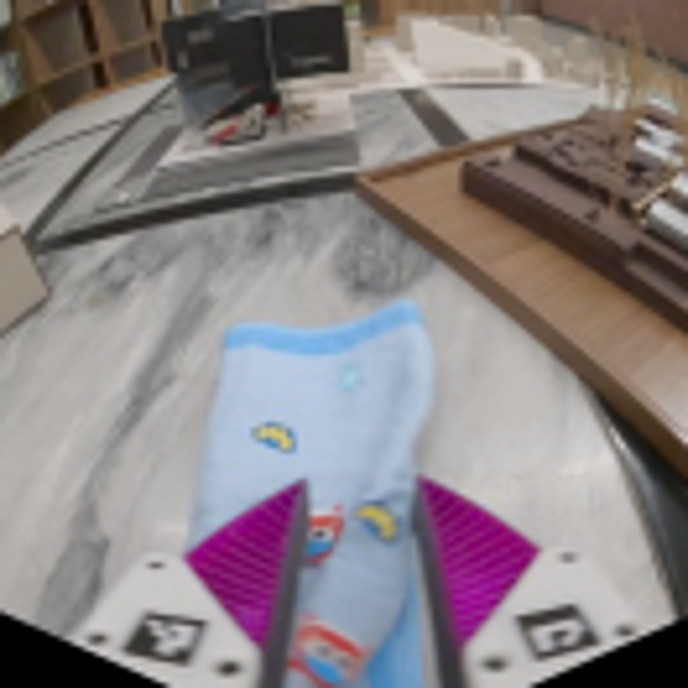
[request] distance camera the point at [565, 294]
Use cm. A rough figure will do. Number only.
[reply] 30
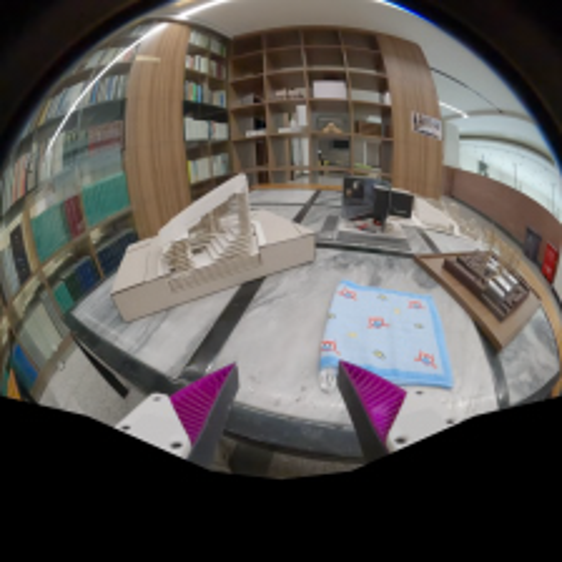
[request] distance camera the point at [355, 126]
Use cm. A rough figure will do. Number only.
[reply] 259
